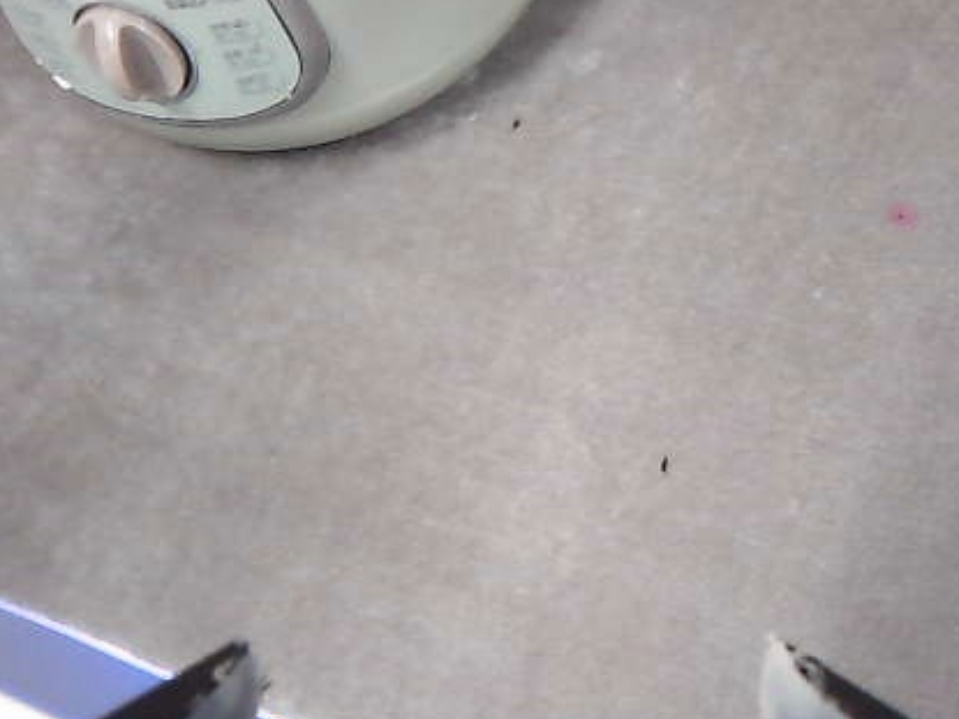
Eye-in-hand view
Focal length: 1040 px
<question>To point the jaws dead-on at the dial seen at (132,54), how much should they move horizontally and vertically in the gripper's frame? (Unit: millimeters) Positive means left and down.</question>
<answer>131, -75</answer>
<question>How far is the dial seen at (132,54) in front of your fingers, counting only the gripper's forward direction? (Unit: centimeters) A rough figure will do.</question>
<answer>26</answer>
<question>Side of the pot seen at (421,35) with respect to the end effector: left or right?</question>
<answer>left</answer>
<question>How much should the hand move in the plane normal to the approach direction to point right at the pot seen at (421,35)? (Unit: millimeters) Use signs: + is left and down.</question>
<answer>39, -82</answer>
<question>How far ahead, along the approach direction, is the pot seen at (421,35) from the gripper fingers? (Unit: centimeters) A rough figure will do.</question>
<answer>30</answer>
